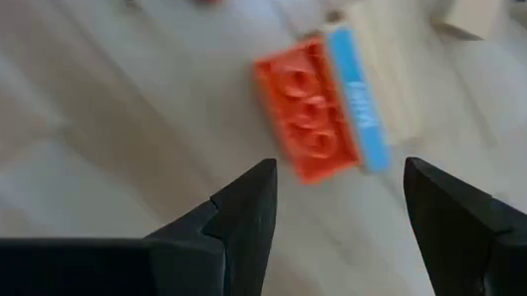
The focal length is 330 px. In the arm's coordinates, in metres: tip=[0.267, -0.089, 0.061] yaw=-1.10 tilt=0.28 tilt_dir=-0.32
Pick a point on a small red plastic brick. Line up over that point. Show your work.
Small red plastic brick: at (307, 124)
Where the gripper would land: (311, 142)
Gap right in the picture: about -0.002 m
Gap up in the picture: about 0.009 m
Picture right, in the arm's axes = (cos(yaw), sin(yaw)) = (cos(-1.10), sin(-1.10)) = (0.454, -0.891)
Picture up, in the arm's axes = (-sin(yaw), cos(yaw)) = (0.891, 0.454)
Move = gap right * picture right + gap up * picture up = -0.002 * (0.454, -0.891) + 0.009 * (0.891, 0.454) = (0.007, 0.006) m
New position = tip + move = (0.267, -0.089) + (0.007, 0.006) = (0.274, -0.083) m
Distance to move = sqrt(0.007^2 + 0.006^2) = 0.009 m
Lined up already (within 0.02 m)? 0.009 < 0.02, so yes
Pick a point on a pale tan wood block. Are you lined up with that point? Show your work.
Pale tan wood block: at (388, 72)
Where the gripper would land: (311, 142)
Gap right in the picture: about 0.046 m
Gap up in the picture: about 0.033 m
Picture right, in the arm's axes = (cos(yaw), sin(yaw)) = (cos(-1.10), sin(-1.10)) = (0.454, -0.891)
Picture up, in the arm's axes = (-sin(yaw), cos(yaw)) = (0.891, 0.454)
Move = gap right * picture right + gap up * picture up = 0.046 * (0.454, -0.891) + 0.033 * (0.891, 0.454) = (0.050, -0.026) m
New position = tip + move = (0.267, -0.089) + (0.050, -0.026) = (0.317, -0.115) m
Distance to move = sqrt(0.050^2 + (-0.026)^2) = 0.056 m
Lined up (within 0.02 m)? 0.056 >= 0.02, so no
